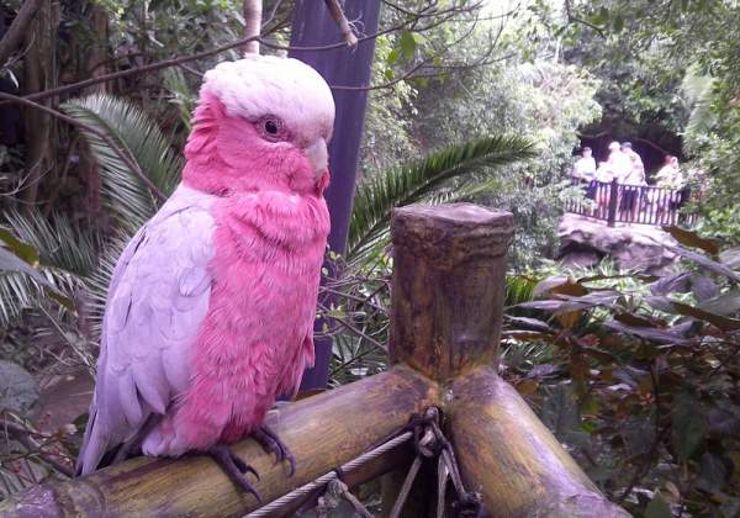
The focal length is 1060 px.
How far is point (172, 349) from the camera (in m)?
0.655
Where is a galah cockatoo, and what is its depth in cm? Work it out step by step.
Pixel: (222, 278)
Opposite edges: (159, 455), (292, 59)
Size in pixels = √((292 - 159)² + (455 - 59)²) = 418 px
Actual size ≈ 26.0 cm
Depth = focal length · actual size / size in pixels = 1060 · 26.0 / 418 = 65.9 cm
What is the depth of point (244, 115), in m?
0.667
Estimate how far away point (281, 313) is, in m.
0.661
